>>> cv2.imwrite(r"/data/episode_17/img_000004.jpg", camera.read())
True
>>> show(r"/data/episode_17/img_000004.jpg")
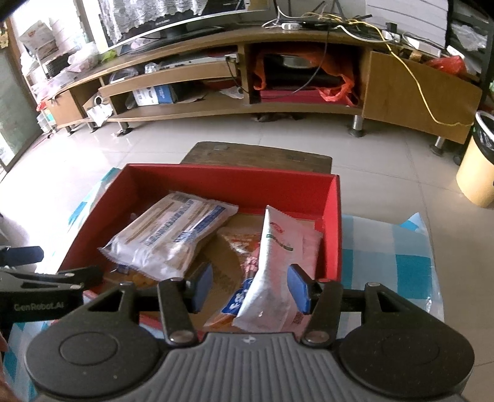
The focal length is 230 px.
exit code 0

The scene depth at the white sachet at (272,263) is 20.4 centimetres.
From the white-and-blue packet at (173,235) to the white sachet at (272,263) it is 10.5 centimetres.
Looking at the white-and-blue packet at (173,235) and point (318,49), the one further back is point (318,49).
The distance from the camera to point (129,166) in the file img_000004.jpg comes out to 29.4 centimetres.
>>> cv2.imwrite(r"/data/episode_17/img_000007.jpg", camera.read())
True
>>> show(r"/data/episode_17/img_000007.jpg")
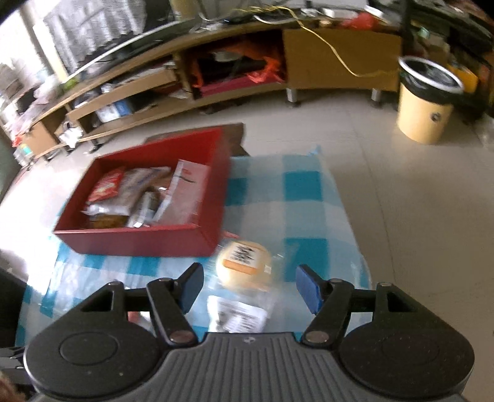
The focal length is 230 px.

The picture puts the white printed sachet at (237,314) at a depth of 23.9 centimetres.
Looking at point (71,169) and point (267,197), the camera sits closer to point (267,197).
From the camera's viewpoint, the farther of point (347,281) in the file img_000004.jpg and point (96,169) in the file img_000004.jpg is point (96,169) in the file img_000004.jpg.
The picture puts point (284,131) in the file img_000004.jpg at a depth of 84.1 centimetres.
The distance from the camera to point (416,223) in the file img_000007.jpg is 51.6 centimetres.
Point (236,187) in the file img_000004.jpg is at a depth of 27.8 centimetres.
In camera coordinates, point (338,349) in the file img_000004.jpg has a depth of 5.0 centimetres.
